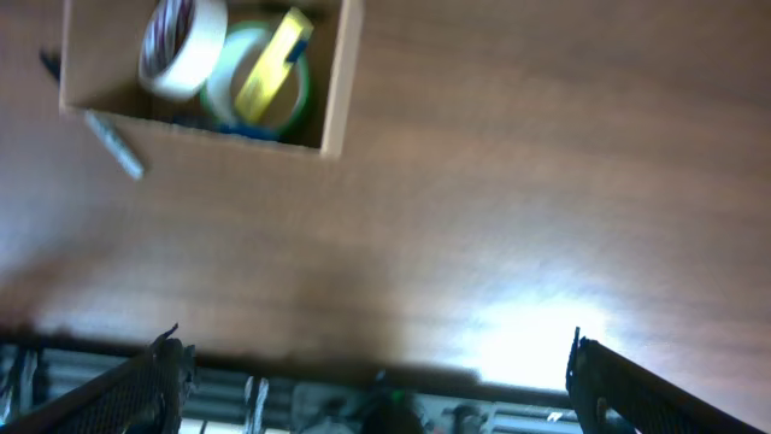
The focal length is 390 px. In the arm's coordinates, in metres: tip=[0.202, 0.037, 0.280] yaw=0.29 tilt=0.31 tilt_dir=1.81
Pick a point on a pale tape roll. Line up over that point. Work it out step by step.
Pale tape roll: at (175, 83)
Going straight down, the gripper lands at: (378, 217)
Offset right in the image ≈ -0.169 m
Offset up in the image ≈ 0.115 m
Image right, in the arm's axes = (cos(yaw), sin(yaw)) = (cos(0.29), sin(0.29)) = (0.958, 0.286)
Image up, in the arm's axes = (-sin(yaw), cos(yaw)) = (-0.286, 0.958)
Move = offset right · image right + offset up · image up = -0.169 · (0.958, 0.286) + 0.115 · (-0.286, 0.958) = (-0.195, 0.062) m
Target = tip + move = (0.202, 0.037) + (-0.195, 0.062) = (0.007, 0.099) m
Length of the move = √((-0.195)² + 0.062²) = 0.205 m
Lined up to begin with (within 0.02 m)? 0.205 ≥ 0.02, so no
